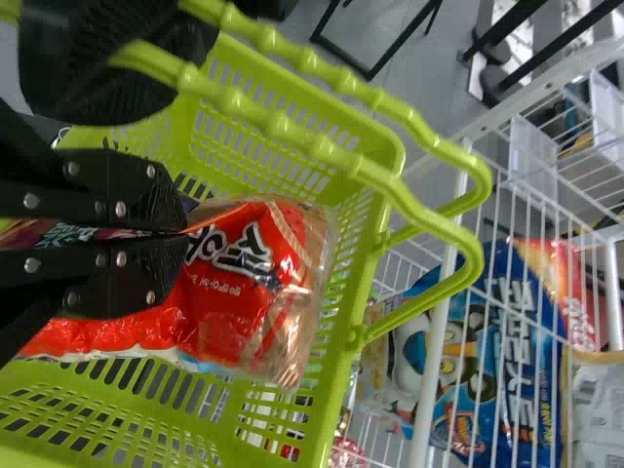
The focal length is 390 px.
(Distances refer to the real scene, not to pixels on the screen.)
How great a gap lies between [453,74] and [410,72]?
1.157 ft

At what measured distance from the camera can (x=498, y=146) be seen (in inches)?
86.76

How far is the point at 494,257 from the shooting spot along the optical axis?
48.1 centimetres

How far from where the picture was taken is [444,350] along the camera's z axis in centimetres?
48.0

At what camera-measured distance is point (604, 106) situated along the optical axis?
1829 mm

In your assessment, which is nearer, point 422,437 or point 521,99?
point 422,437

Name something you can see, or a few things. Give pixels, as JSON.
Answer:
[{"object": "orange-red bag", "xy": [239, 278]}]

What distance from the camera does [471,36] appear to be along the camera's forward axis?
2467 mm

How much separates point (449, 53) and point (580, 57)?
88.10 inches

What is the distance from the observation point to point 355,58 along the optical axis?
6.134 feet

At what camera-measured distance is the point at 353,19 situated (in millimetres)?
1971

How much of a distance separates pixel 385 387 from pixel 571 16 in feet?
13.985

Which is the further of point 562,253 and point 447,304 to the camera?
point 562,253

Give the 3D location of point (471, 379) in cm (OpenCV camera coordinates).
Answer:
(17.9, 17.1, 44.1)

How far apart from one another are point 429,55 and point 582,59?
6.835ft

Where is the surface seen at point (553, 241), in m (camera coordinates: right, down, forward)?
(0.303, 0.012, 0.488)

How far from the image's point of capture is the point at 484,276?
0.478 m

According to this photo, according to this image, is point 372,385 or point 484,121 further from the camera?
point 372,385
